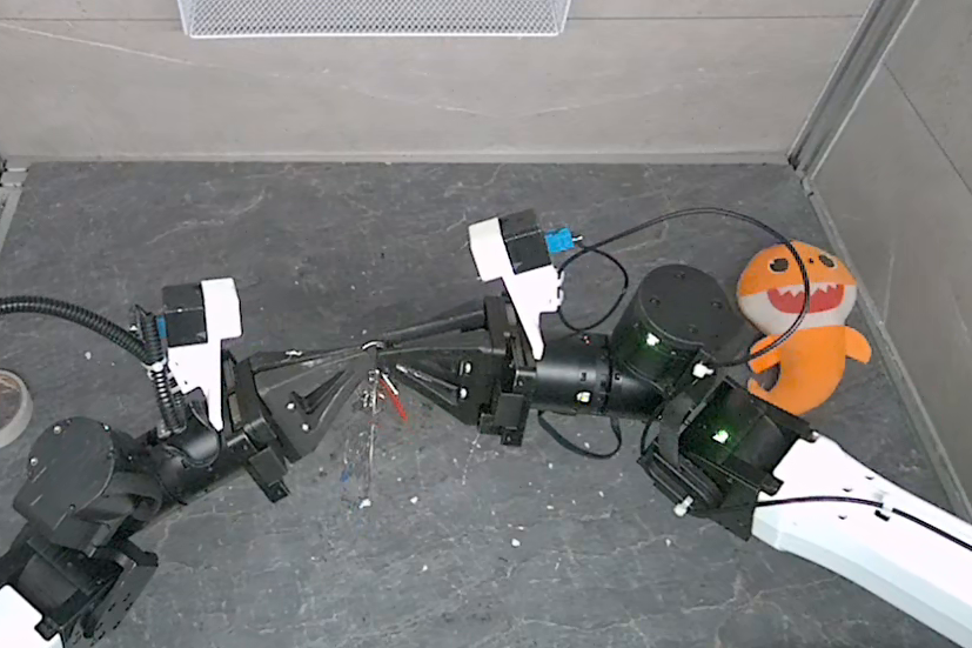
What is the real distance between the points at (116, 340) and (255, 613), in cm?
44.7
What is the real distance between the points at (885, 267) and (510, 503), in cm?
59.9
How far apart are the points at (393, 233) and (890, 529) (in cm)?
72.8
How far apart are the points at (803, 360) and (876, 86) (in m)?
0.414
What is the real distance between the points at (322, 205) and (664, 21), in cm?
50.3
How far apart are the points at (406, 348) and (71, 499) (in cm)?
22.8
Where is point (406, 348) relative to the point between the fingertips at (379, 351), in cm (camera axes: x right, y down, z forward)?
1.8, -0.4, -1.8
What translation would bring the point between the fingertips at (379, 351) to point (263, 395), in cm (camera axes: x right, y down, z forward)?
-7.5, 2.3, -4.5
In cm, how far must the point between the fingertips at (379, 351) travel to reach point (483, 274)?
9.9
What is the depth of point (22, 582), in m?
0.540
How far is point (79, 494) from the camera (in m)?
0.496
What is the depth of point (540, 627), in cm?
83.5
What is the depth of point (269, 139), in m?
1.241
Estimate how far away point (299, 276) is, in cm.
110.1
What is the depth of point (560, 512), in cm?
90.7
